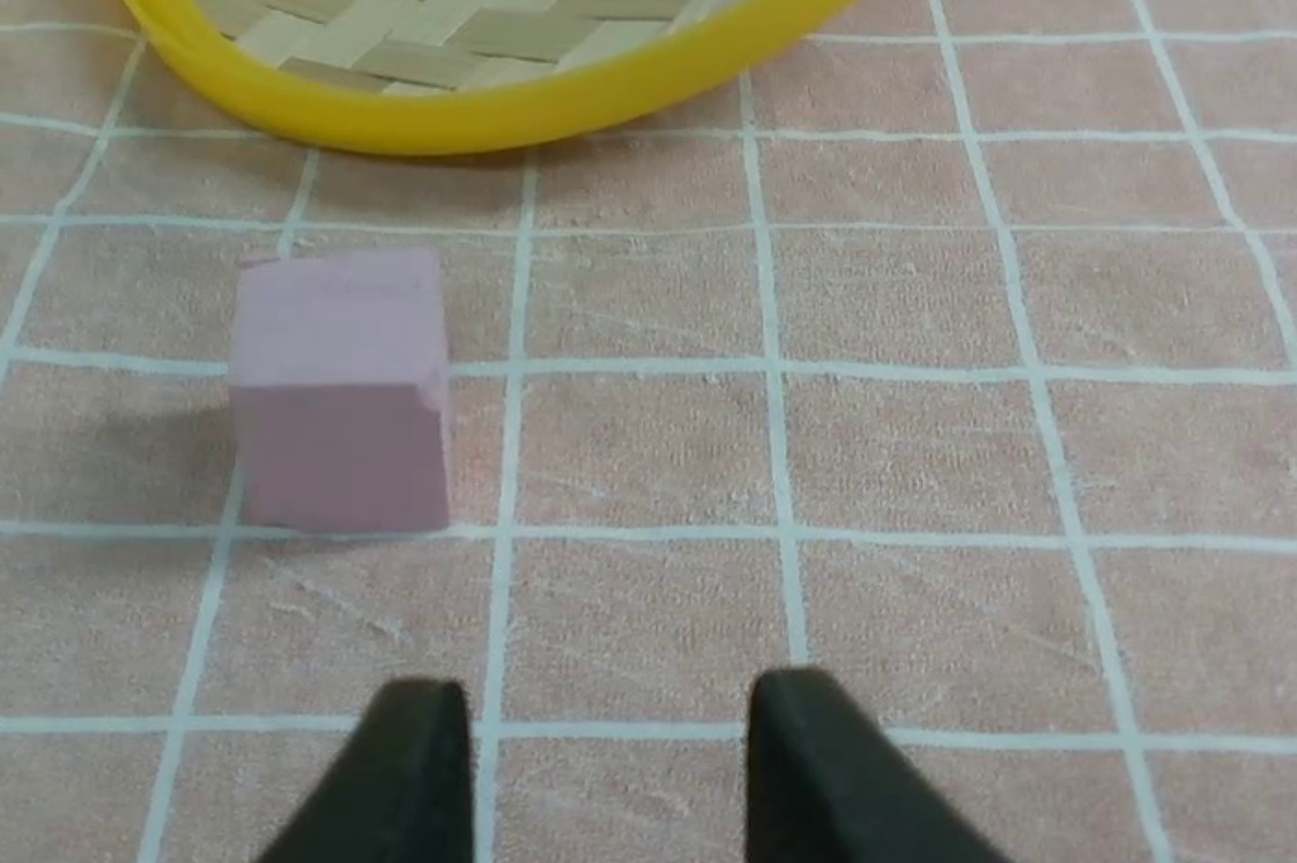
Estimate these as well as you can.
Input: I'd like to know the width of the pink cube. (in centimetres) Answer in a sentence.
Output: That'd be about 3.4 centimetres.
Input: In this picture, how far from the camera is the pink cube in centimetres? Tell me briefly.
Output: Roughly 26.7 centimetres.
